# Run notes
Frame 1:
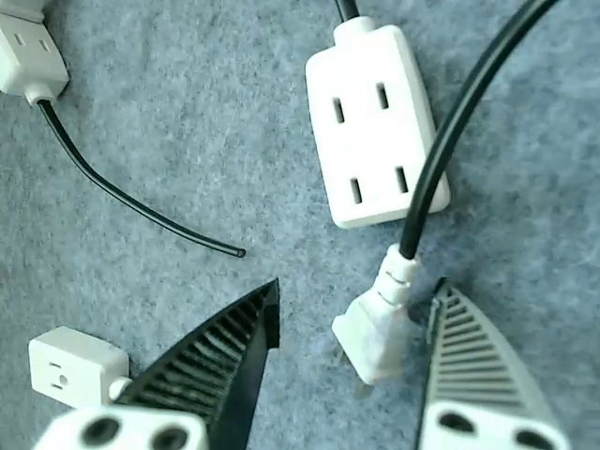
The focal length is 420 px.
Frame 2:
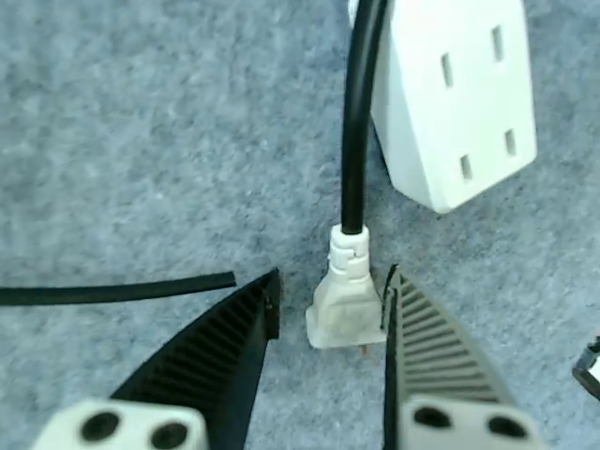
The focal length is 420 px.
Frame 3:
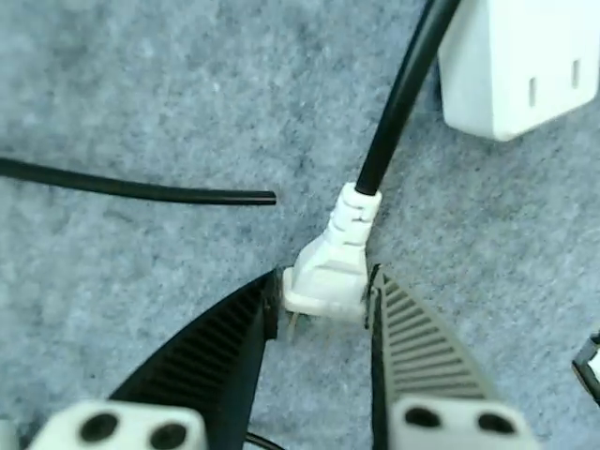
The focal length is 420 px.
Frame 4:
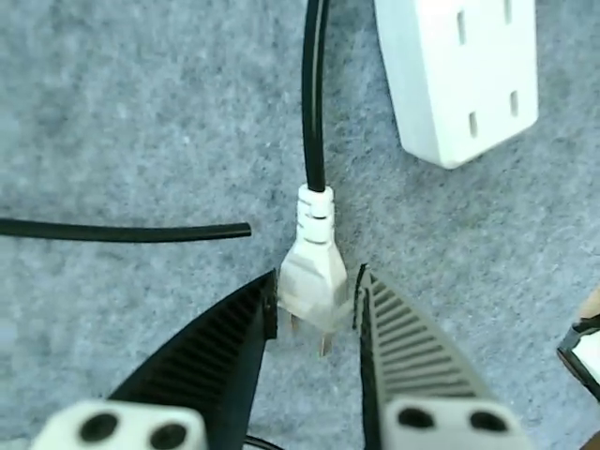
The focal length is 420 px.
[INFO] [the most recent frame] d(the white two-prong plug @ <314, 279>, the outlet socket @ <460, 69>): 6.2cm
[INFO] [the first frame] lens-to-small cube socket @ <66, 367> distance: 20.6cm
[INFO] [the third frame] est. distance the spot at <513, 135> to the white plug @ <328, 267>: 5.3cm
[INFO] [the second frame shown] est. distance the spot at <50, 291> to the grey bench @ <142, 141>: 4.0cm
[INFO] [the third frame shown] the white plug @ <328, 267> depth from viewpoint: 11.1cm
